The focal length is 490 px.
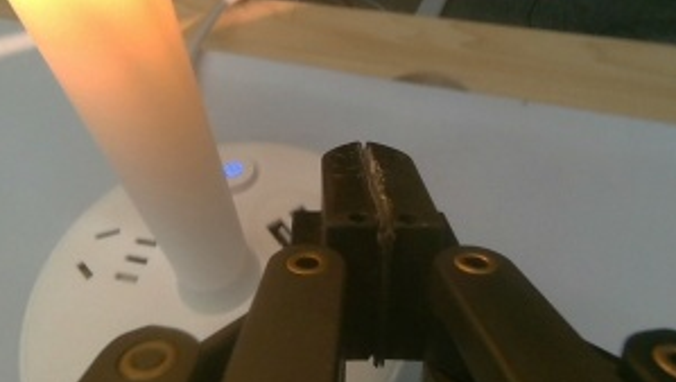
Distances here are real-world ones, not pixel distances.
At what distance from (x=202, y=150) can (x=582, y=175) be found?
16.7 centimetres

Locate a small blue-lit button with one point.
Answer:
(234, 168)

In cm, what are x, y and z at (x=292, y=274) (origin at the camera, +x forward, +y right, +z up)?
(6.9, -0.6, -1.2)

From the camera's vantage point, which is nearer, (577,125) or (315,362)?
(315,362)

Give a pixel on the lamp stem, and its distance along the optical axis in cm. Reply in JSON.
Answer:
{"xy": [134, 102], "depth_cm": 8.2}

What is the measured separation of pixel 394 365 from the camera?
0.412 ft

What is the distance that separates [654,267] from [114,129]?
0.588 feet

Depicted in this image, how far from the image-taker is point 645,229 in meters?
0.19

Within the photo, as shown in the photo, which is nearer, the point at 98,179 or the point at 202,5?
the point at 98,179

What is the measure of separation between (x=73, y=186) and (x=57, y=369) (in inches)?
4.17

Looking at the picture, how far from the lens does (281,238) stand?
0.15 metres

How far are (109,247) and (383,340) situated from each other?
0.11 metres

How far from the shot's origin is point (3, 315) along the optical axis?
0.566 feet

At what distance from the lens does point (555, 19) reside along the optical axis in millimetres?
1529

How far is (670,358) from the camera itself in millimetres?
60

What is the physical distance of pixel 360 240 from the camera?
0.251 feet

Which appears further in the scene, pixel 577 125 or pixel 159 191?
pixel 577 125

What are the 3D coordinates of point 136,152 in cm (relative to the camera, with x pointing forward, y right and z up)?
(9.2, -3.8, 0.7)

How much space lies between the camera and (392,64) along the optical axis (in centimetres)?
29.9
